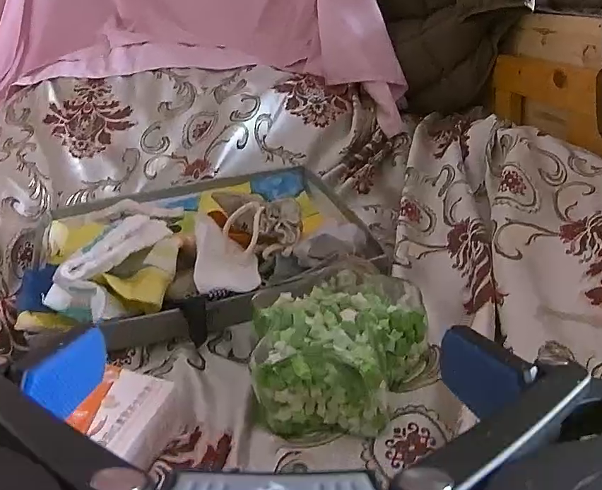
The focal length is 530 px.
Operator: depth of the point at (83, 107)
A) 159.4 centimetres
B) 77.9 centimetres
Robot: B
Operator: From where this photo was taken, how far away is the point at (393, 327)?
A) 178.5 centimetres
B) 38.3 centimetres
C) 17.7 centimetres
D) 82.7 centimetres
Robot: B
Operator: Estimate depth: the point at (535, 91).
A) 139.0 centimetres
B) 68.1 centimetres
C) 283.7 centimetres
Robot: B
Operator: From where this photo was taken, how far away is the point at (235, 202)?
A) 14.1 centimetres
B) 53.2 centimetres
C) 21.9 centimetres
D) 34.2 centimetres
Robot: B
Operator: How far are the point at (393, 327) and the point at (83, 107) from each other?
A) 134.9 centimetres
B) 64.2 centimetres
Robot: B
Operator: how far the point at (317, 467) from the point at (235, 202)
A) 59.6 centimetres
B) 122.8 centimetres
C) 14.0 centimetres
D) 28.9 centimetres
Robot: D
